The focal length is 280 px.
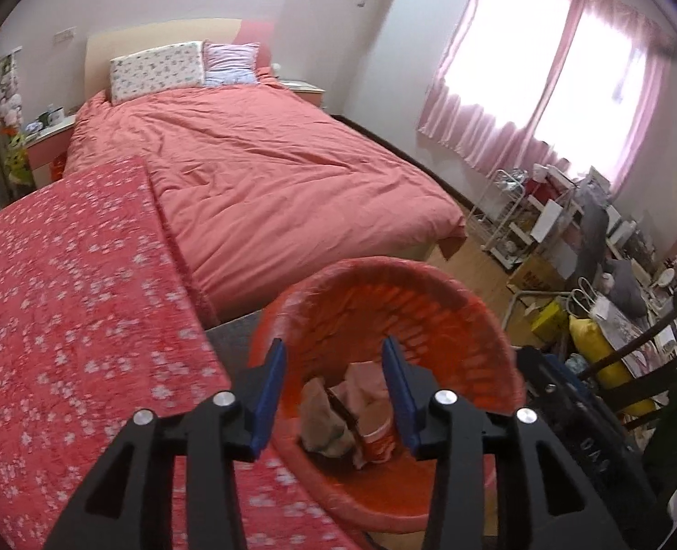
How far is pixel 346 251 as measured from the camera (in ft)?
2.309

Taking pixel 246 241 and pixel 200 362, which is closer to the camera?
pixel 200 362

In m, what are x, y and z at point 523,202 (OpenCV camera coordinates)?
(1.239, -0.488, 1.528)

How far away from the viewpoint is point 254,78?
1630mm

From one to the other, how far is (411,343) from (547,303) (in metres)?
1.597

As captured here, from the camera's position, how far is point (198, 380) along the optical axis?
16.5 cm

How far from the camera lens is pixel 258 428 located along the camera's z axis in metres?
0.070

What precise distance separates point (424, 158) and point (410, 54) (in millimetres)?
1065

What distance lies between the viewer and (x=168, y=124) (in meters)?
0.971

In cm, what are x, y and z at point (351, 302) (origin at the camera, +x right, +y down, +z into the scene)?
(1.5, 3.2, 32.6)

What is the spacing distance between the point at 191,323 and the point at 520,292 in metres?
1.843

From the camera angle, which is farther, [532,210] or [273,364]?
[532,210]

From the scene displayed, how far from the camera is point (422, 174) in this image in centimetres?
113.4

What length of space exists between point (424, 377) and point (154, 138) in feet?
4.027

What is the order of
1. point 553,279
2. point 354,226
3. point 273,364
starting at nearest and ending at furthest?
point 273,364
point 354,226
point 553,279

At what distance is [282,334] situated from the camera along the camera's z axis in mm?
218

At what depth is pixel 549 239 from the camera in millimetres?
1366

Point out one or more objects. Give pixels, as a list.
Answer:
- desk [73,300]
